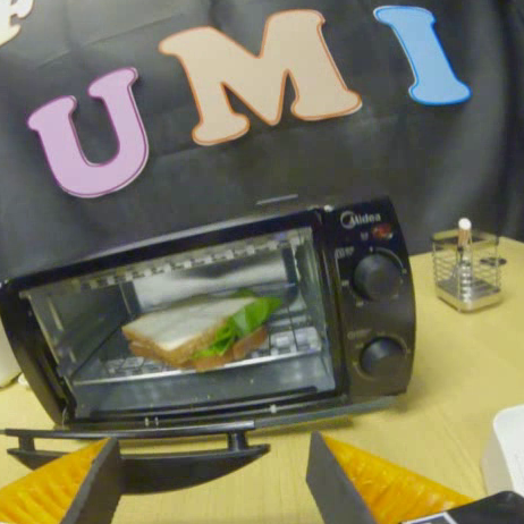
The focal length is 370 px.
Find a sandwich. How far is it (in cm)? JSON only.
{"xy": [204, 332], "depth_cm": 32.4}
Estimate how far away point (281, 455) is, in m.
0.279
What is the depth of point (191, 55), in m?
0.624
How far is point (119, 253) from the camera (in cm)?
28.2
